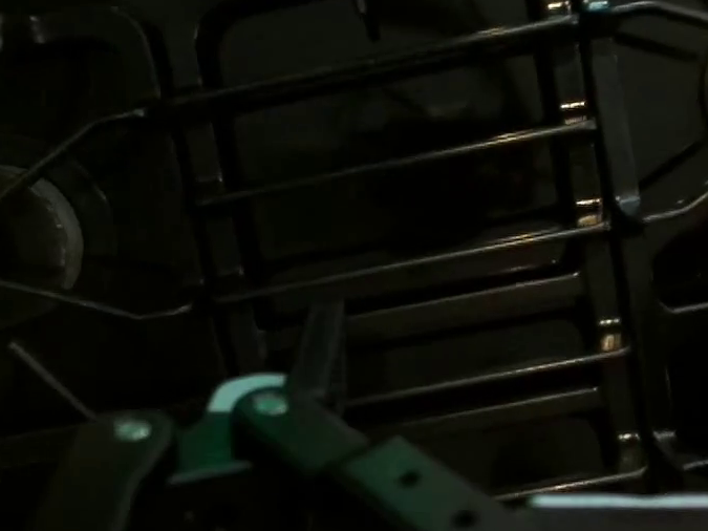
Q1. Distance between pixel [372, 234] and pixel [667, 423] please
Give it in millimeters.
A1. 190 millimeters

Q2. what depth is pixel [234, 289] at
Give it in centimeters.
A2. 41.9 centimeters

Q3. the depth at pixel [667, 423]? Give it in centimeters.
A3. 41.0 centimeters

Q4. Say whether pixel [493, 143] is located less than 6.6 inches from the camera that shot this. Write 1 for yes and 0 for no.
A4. 0

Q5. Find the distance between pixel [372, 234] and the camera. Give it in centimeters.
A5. 41.7 centimeters

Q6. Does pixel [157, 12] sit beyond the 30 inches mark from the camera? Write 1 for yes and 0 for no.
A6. 0

